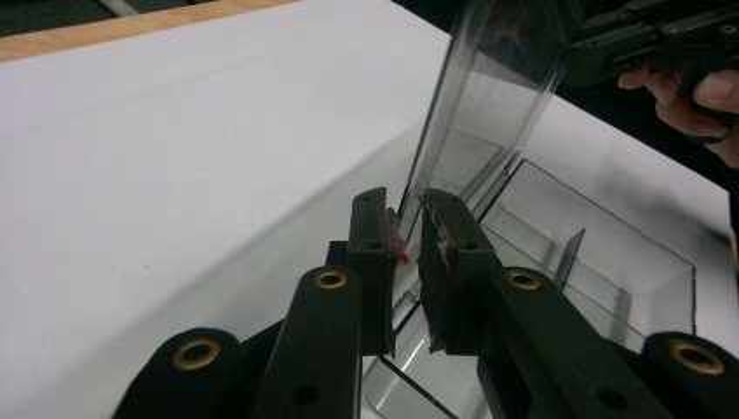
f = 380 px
**From where this photo was taken, how far away is the spot at <419, 27>? Measure in centimeters.**
48.3 centimeters

**Guess how far the spot at <180, 72> is from the lens. Measure in centimeters.**
29.7 centimeters

**whats closer to the camera the spot at <544, 178> or the spot at <595, 173>**
the spot at <544, 178>

**Give me the direct distance from the spot at <459, 337> to the spot at <98, 142>. Measure in centimeters.**
24.9 centimeters

**For the log: distance between the spot at <544, 178> and the spot at <419, 27>? Measure in centimeters.**
31.6 centimeters

**Give the depth of the spot at <589, 74> relative to the camera. Measure in centimeters.**
20.4 centimeters

**The spot at <98, 142> is it farther from camera than the spot at <459, 337>? (yes/no)**
yes

